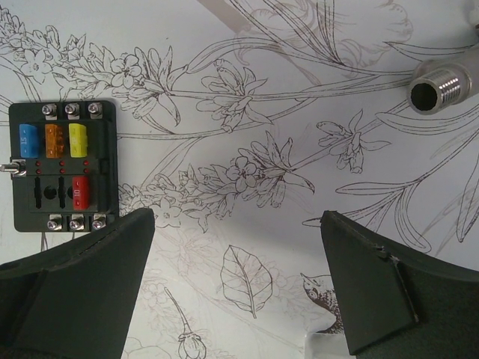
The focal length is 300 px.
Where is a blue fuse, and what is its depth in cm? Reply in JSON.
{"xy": [28, 132], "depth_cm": 16.7}
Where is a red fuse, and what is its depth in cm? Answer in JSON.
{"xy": [80, 181], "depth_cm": 16.7}
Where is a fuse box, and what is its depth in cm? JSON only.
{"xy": [62, 167], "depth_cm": 17.5}
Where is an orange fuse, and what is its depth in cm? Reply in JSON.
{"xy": [54, 131], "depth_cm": 16.6}
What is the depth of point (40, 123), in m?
0.17
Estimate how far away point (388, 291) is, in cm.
8.4
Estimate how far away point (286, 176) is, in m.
0.19
